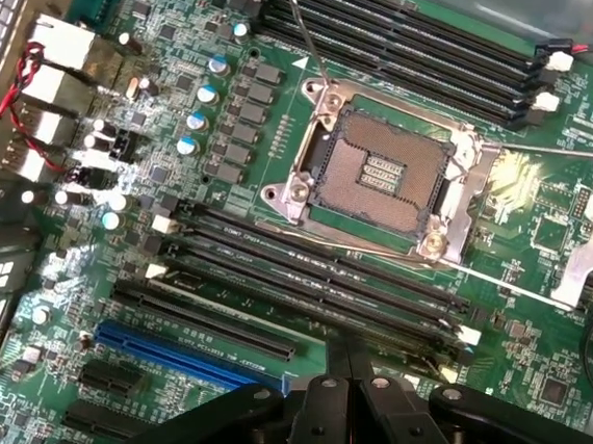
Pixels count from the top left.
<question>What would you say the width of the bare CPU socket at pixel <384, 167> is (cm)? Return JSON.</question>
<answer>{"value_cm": 5.7}</answer>
